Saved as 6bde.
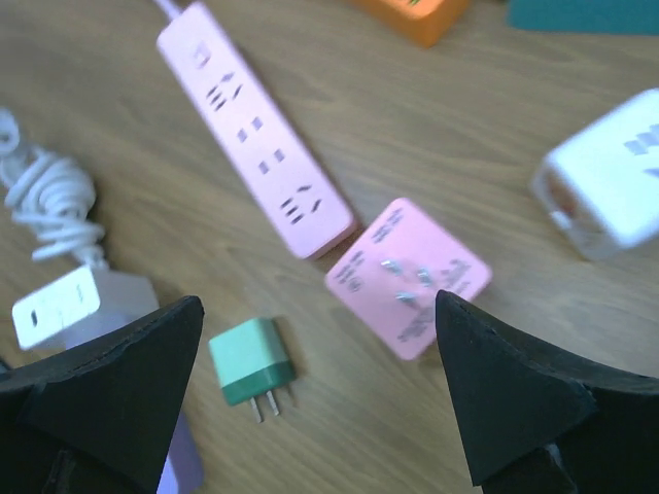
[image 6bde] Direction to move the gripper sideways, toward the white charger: right.
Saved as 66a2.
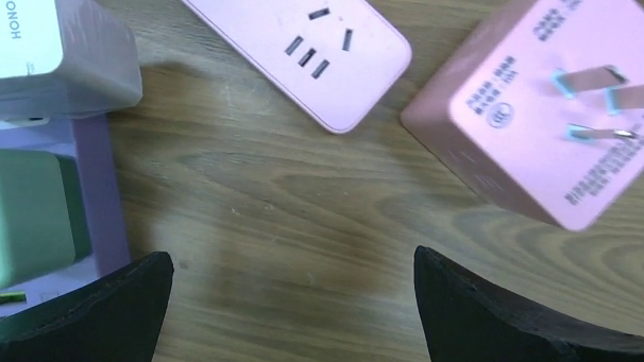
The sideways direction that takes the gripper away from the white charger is right.
